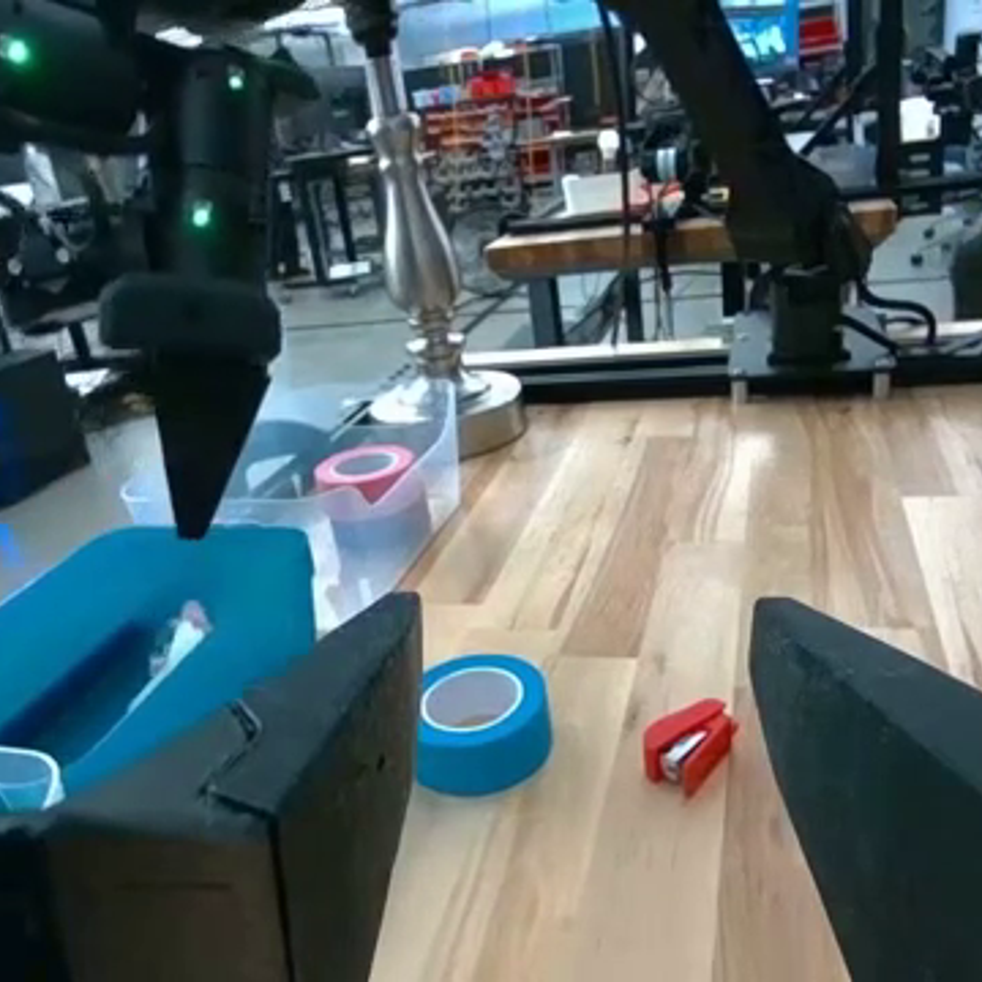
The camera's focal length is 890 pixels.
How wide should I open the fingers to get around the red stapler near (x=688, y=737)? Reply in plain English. Measured across, the red stapler near (x=688, y=737) comes to 27 mm.
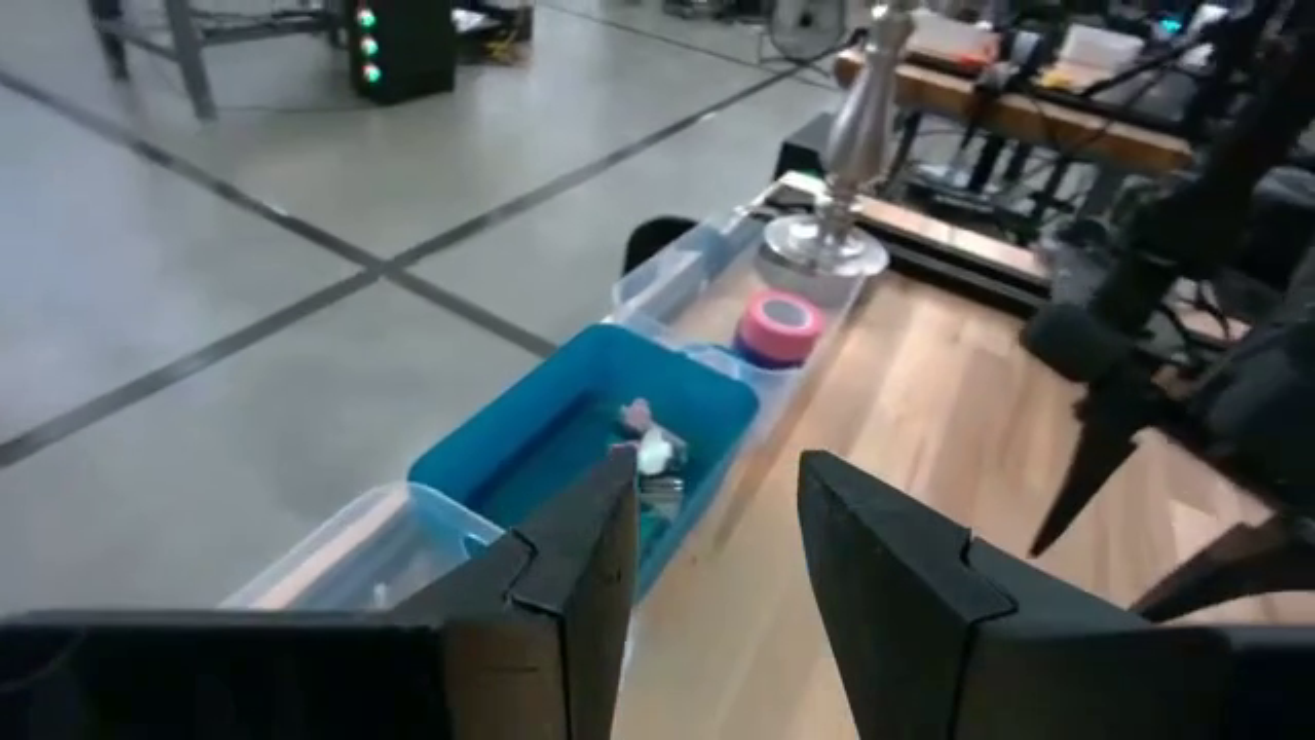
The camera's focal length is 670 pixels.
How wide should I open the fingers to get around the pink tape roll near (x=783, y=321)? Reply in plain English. Measured across, the pink tape roll near (x=783, y=321) comes to 59 mm.
